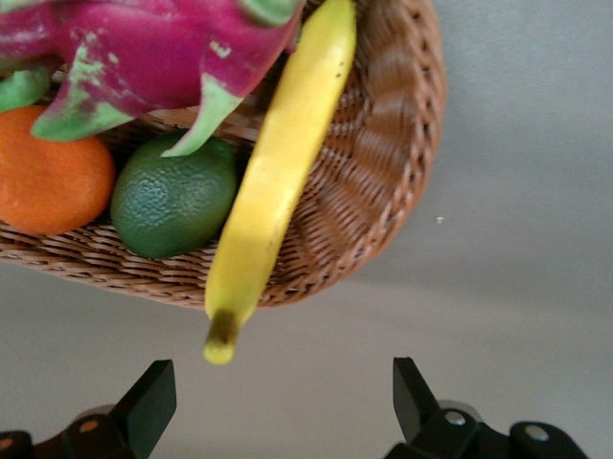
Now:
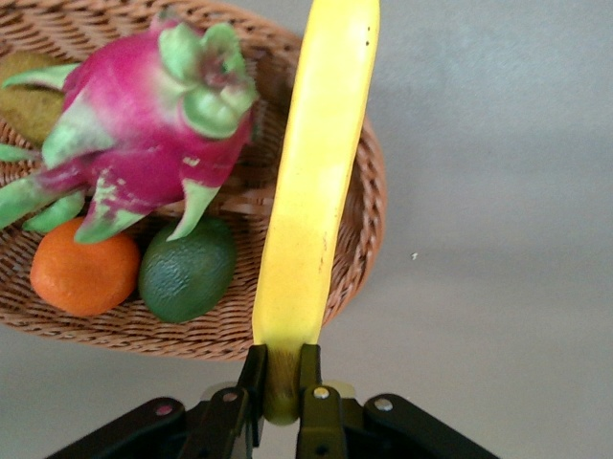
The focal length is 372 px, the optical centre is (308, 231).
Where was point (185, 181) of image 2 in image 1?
[205, 77]
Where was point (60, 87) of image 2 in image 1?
out of view
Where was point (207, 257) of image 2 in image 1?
[204, 186]
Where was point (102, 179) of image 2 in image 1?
[84, 49]
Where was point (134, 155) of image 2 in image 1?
[140, 20]
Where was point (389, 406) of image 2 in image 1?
on the gripper
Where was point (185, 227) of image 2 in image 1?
[191, 141]
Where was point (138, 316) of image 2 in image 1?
[104, 244]
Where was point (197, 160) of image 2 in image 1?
[228, 50]
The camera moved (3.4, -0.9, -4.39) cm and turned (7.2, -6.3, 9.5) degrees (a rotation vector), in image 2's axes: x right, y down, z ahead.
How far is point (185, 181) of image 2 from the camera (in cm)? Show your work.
Same point in image 1: (205, 77)
Lens distortion: small
Without the rotation = (205, 77) rotated by (-7.2, 6.3, -9.5) degrees = (232, 147)
Disparity in x = 232 - 185 = 47 px
Pixels from centre = 232 - 308 = -76 px
Depth = (focal length * move right - pixels from centre * move ahead) / disparity = (372 * 3.4 - (-76) * (-4.39)) / 47 = (1264.8 - 333.64) / 47 = 931.16 / 47 = 19.8 cm
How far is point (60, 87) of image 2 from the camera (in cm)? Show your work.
Same point in image 1: out of view, so can't triangulate
Depth by eye ~ 21.0 cm
